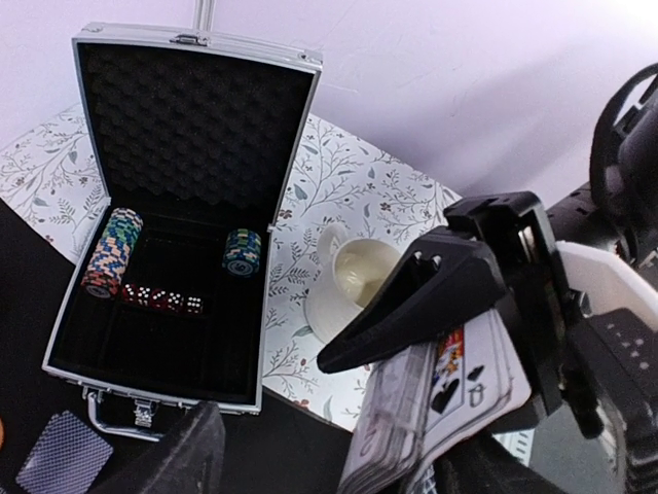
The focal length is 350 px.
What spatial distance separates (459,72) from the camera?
53.8 cm

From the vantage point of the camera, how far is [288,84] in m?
0.257

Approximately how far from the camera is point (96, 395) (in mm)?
237

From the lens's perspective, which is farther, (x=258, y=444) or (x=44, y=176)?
(x=44, y=176)

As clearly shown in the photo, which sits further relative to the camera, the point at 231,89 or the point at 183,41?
the point at 231,89

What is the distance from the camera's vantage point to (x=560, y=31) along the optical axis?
0.409m

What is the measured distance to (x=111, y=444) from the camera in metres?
0.234

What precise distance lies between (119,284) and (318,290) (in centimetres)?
20.3

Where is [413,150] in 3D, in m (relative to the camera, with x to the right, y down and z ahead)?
(0.177, -0.186, 0.678)

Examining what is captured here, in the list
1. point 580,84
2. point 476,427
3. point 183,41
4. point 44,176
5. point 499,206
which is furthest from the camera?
point 580,84

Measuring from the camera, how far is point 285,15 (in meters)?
0.591

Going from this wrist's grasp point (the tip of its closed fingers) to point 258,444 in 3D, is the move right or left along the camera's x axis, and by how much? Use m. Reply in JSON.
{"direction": "left", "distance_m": 0.062}

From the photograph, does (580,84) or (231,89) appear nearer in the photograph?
(231,89)

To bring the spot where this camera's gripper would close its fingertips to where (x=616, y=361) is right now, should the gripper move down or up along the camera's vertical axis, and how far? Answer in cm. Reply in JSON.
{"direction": "up", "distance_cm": 2.4}

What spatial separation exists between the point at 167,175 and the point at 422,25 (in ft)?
1.578

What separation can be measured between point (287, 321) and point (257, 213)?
0.125 meters

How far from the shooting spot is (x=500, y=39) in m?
0.467

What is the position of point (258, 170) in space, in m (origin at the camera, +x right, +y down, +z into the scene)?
(-0.068, -0.073, 0.342)

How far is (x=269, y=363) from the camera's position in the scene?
0.336 meters

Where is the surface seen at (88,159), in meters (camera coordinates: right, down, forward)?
(-0.345, -0.122, 0.420)

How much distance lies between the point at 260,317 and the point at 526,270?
0.866 feet

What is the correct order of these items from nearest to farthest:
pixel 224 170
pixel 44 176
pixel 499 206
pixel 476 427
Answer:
pixel 476 427
pixel 499 206
pixel 224 170
pixel 44 176

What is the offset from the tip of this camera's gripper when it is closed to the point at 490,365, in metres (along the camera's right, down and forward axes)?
(0.043, -0.019, -0.012)

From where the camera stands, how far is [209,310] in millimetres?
334

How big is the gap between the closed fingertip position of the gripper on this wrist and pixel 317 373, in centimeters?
26.2

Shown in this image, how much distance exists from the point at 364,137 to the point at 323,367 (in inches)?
25.07

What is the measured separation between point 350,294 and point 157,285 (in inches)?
8.03
